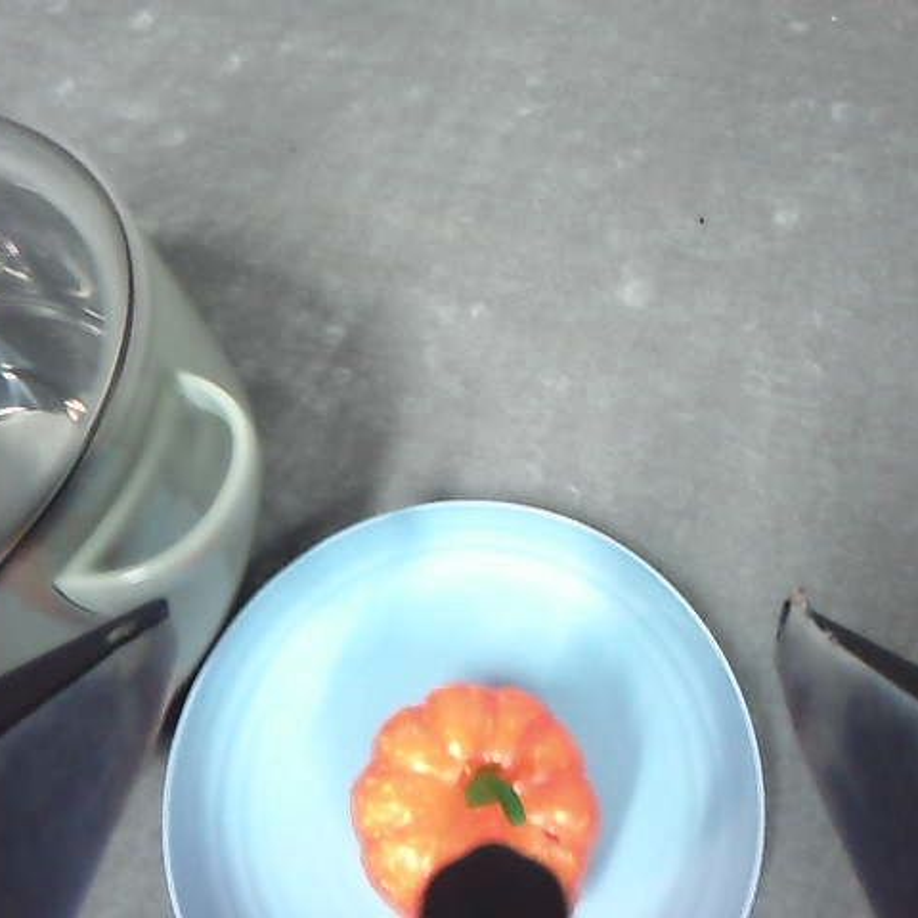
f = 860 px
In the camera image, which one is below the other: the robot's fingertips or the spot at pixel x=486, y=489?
The robot's fingertips appear below the spot at pixel x=486, y=489 in the camera image.
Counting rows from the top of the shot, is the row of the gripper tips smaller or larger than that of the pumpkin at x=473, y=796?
The row number is smaller for the gripper tips.
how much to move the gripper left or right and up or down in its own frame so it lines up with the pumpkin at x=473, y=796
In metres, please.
The gripper should go 0.002 m to the left and 0.114 m down.
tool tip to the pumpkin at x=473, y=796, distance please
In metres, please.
I'd put it at 0.143 m.
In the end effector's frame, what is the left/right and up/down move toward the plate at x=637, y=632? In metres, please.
The sideways and vertical offset from the gripper's axis to the plate at x=637, y=632 is 0.061 m to the right and 0.109 m down.
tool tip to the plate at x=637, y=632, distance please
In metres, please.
I'd put it at 0.209 m.
